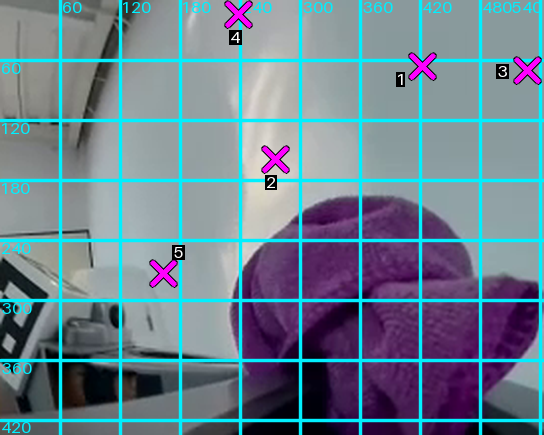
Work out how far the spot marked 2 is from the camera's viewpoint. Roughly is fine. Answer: approximately 47 centimetres
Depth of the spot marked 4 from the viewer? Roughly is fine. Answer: approximately 57 centimetres
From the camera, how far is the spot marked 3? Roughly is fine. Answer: approximately 18 centimetres
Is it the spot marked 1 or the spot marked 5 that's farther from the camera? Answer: the spot marked 5
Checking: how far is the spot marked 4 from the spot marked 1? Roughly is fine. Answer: approximately 46 centimetres
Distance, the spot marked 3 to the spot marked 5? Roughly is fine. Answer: approximately 100 centimetres
